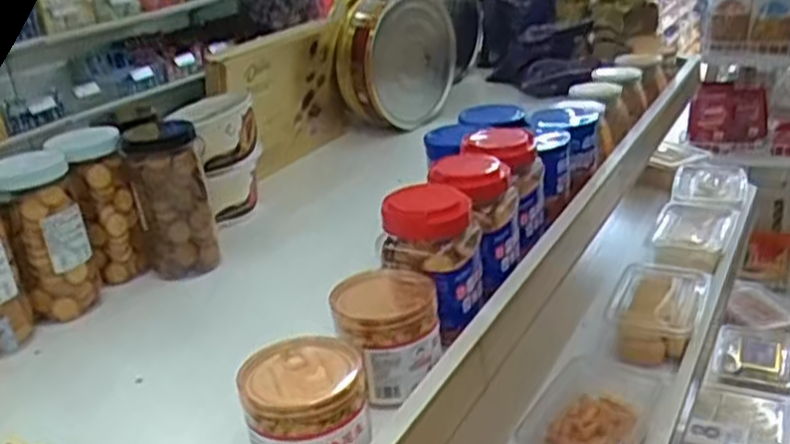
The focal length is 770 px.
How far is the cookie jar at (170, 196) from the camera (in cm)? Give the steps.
Endpoints: (153, 115), (195, 276)
Real size ≈ 22.7 cm
Size in the image = √((195 - 153)² + (276 - 115)²) = 166 px
Depth = focal length × real size / size in the image = 770 × 22.7 / 166 = 105.3 cm
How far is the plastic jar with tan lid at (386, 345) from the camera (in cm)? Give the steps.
Endpoints: (385, 268), (385, 407)
Real size ≈ 13.6 cm
Size in the image = 407 - 268 = 139 px
Depth = focal length × real size / size in the image = 770 × 13.6 / 139 = 75.3 cm
